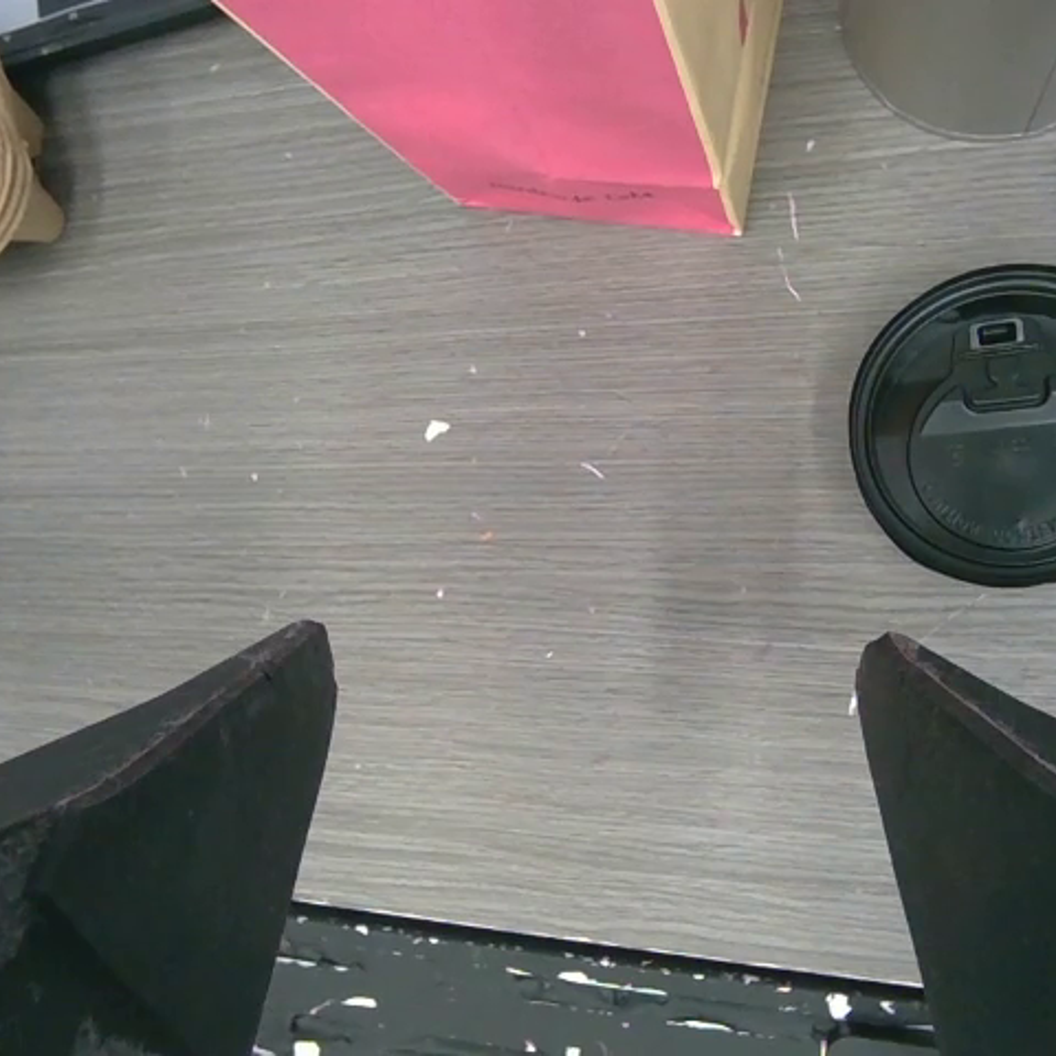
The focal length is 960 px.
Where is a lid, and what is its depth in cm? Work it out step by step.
Pixel: (1024, 394)
Opposite edges: (1021, 267), (1021, 584)
Size in the image = 584 - 267 = 317 px
Real size ≈ 9.3 cm
Distance = focal length × real size / size in the image = 960 × 9.3 / 317 = 28.2 cm
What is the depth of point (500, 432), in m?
0.361
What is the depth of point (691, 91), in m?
0.226
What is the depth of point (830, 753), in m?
0.330
